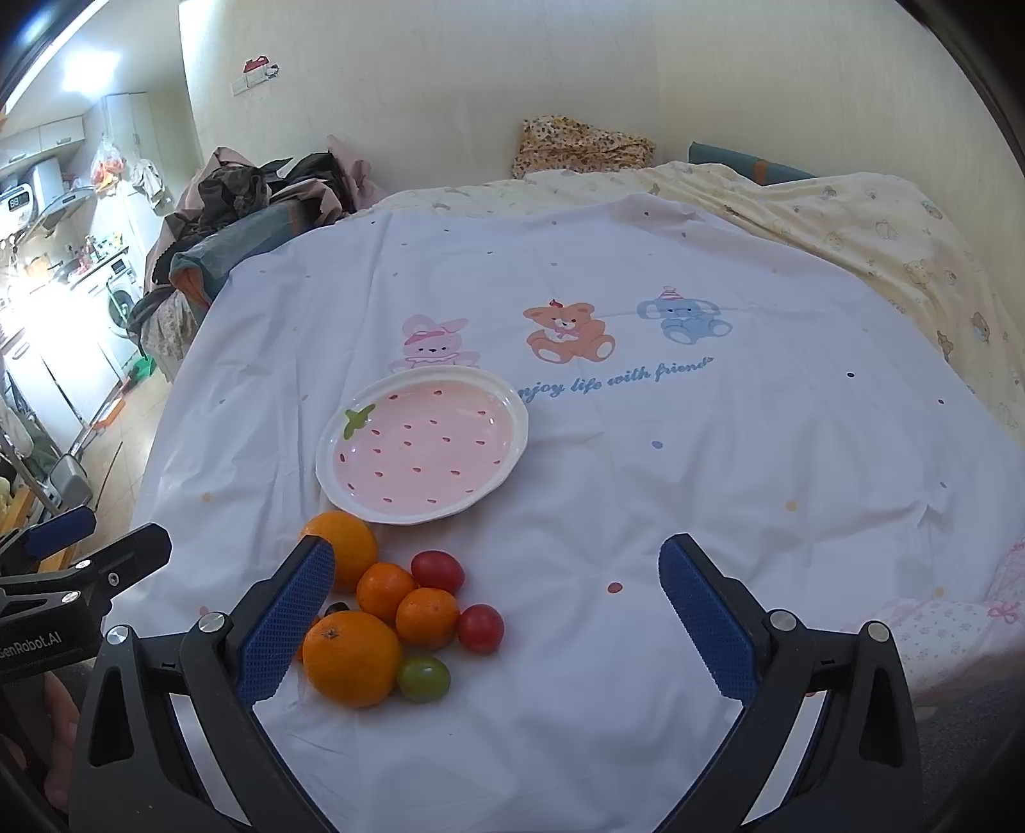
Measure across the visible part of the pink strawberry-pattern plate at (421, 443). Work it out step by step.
Actual size ≈ 19.8 cm
Opposite edges: (316, 472), (527, 417)
Size in the image = √((527 − 316)² + (472 − 417)²) = 218 px
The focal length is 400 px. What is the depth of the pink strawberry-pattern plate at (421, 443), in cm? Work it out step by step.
Distance from the camera = focal length × actual size / size in the image = 400 × 19.8 / 218 = 36.3 cm
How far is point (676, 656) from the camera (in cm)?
19.4
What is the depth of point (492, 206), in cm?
94.3
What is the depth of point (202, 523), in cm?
28.9
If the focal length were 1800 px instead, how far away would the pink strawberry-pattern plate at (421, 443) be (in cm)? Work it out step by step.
Distance from the camera = focal length × actual size / size in the image = 1800 × 19.8 / 218 = 163.5 cm
